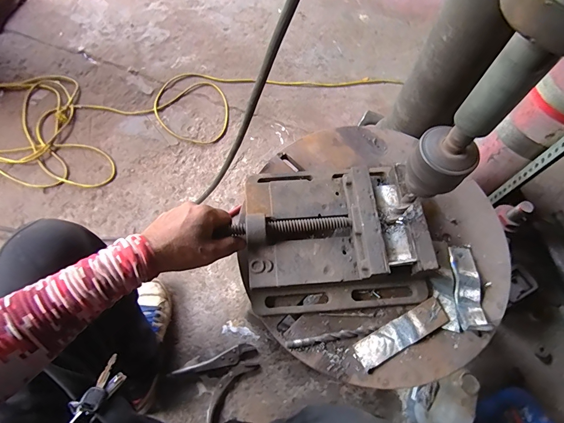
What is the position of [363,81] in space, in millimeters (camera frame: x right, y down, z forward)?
(281, -450, 1180)

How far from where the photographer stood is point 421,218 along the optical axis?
1.453ft

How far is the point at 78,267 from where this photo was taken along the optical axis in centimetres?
35.3

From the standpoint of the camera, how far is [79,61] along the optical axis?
3.786ft

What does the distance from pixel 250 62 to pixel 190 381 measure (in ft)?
3.293

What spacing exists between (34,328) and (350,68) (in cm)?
117.2

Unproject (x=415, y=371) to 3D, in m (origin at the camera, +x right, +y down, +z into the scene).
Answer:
(0.167, 0.200, 0.426)

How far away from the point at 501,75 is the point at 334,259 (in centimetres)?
28.0

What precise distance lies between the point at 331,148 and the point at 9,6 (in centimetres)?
143.5

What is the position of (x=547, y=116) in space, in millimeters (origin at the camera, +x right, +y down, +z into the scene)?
(531, -191, 681)

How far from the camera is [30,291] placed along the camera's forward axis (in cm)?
33.4

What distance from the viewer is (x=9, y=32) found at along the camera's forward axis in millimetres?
1191

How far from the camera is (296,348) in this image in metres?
0.433

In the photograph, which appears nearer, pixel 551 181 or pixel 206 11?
pixel 551 181

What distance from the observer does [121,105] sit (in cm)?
109.8

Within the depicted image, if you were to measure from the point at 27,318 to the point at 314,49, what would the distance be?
117.8 centimetres

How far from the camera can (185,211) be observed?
411mm

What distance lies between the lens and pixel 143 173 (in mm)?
998

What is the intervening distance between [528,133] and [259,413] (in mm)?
840

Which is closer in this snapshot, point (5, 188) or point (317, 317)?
point (317, 317)

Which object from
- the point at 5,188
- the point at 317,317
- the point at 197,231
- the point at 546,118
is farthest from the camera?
the point at 5,188

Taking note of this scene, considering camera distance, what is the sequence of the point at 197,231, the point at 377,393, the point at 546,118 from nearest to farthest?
the point at 197,231 → the point at 546,118 → the point at 377,393

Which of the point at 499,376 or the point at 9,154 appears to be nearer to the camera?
the point at 499,376
